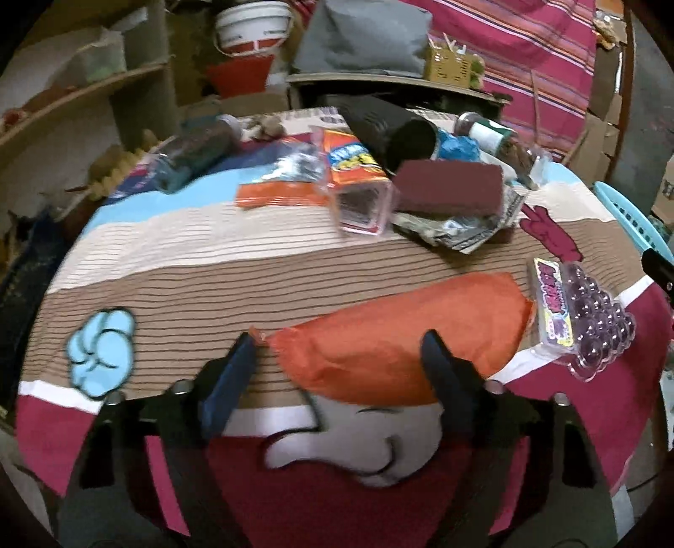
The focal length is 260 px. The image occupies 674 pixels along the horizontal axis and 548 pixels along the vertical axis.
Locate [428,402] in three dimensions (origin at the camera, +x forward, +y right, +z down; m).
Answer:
(0.098, 0.040, 0.059)

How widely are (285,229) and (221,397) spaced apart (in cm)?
13.2

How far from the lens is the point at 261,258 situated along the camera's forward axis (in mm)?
166

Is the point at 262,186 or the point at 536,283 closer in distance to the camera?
the point at 536,283

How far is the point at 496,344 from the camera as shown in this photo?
10.8cm

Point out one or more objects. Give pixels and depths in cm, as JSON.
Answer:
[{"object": "black cylinder", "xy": [388, 127], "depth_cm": 17.6}, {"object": "dark plastic bottle", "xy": [190, 154], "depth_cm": 23.9}, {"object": "striped tablecloth", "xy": [177, 270], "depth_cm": 15.9}, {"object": "orange snack wrapper", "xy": [274, 198], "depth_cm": 20.6}, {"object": "maroon block", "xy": [451, 190], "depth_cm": 16.2}, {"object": "orange label", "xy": [352, 163], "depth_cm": 17.5}]

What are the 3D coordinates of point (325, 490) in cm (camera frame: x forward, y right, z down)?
(7.4, -0.5, 8.6)

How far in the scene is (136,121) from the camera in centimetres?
54.3

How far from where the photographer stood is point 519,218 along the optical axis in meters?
0.19

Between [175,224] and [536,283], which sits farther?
[175,224]

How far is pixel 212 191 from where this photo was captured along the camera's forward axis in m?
0.23

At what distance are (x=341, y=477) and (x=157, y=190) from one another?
33.0 centimetres

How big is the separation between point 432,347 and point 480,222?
100mm

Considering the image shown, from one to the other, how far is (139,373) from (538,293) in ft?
0.80

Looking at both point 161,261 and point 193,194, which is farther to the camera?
point 193,194

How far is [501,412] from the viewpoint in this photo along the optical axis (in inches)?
2.19

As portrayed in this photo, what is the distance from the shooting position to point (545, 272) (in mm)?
136

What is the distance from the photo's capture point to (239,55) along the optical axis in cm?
65.7
